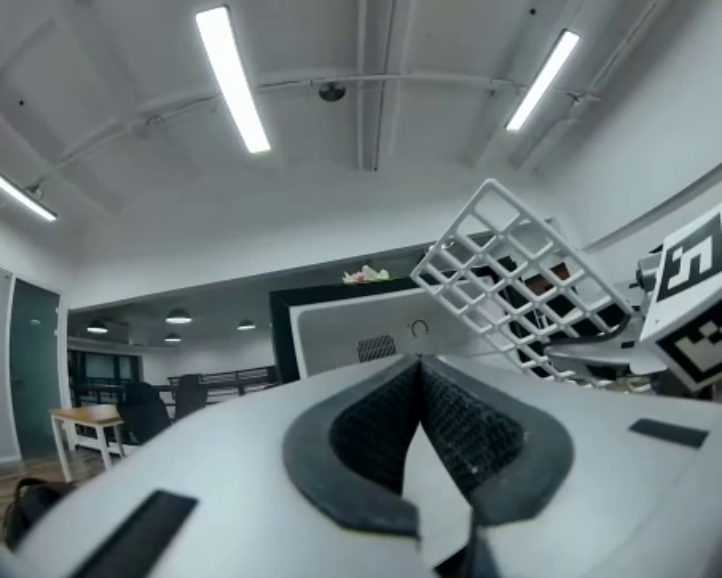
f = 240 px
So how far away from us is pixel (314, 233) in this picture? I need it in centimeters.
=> 289.1 centimeters.
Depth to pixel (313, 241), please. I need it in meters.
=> 2.881 meters.
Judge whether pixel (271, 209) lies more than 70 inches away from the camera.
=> Yes.
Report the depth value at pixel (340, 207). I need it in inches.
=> 115.6 inches.
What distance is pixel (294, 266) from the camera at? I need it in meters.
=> 2.839 meters.
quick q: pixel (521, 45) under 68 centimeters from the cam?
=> No.
